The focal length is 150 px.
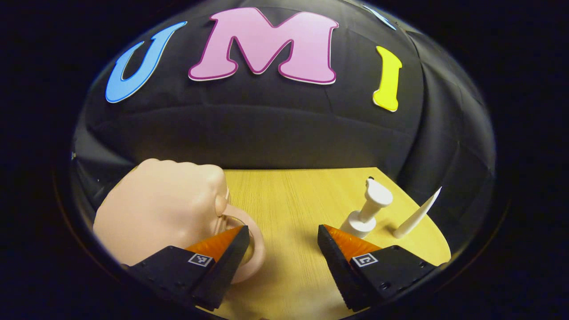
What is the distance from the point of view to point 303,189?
391 mm

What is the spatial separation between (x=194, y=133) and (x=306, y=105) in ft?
1.047

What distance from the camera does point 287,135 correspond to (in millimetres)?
396

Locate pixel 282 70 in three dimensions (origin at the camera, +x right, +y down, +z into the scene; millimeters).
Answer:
(-13, -253, 281)

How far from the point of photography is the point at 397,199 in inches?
14.35

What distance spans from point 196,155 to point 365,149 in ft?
1.926

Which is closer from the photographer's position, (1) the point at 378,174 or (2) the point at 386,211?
(2) the point at 386,211

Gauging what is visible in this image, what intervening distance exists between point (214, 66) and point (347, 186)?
0.529 metres

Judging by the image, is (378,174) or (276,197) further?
(378,174)

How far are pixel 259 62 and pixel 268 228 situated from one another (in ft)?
1.377

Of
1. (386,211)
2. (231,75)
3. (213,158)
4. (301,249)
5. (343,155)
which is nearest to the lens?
(301,249)

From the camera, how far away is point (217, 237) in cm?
10.0

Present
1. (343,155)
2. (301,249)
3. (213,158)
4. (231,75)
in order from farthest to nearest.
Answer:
1. (343,155)
2. (213,158)
3. (231,75)
4. (301,249)

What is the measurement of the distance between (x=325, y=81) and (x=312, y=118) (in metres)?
0.129

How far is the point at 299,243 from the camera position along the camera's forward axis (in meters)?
0.235

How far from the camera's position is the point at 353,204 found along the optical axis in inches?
13.68

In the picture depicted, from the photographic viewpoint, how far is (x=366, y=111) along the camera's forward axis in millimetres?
392

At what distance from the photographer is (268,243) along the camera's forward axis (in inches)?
9.02

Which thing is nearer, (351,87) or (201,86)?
(201,86)

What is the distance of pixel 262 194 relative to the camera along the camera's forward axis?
0.353m

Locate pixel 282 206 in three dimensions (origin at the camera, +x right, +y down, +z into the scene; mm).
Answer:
(-11, 115, 325)

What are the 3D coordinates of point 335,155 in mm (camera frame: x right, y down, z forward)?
(163, -30, 473)

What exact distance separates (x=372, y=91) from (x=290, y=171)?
41.4 cm
